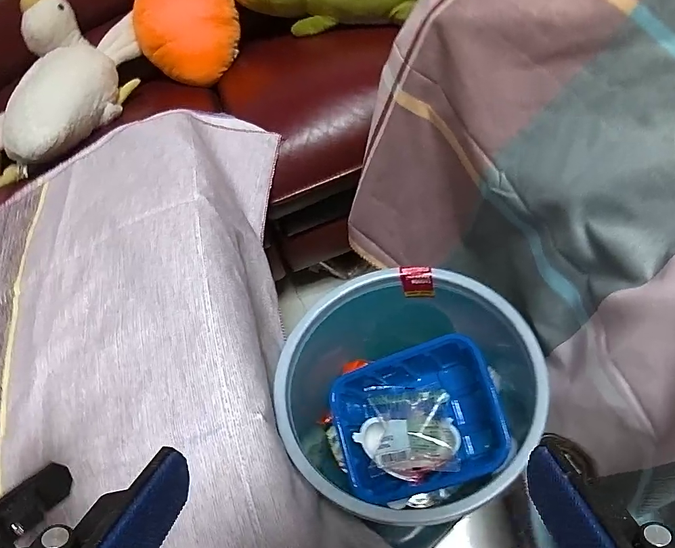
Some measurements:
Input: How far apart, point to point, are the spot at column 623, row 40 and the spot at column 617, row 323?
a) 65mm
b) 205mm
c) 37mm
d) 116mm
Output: b) 205mm
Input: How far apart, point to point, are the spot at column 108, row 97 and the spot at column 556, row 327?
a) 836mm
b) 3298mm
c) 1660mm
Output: a) 836mm
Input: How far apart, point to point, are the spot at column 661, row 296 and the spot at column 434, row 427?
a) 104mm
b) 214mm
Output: b) 214mm
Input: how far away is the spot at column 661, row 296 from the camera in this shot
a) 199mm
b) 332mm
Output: a) 199mm
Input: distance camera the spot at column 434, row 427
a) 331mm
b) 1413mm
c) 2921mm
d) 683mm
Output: a) 331mm
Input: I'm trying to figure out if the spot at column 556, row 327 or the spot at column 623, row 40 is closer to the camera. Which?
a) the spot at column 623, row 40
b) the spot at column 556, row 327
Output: a) the spot at column 623, row 40
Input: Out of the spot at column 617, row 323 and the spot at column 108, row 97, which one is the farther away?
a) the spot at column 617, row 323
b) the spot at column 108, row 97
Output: b) the spot at column 108, row 97
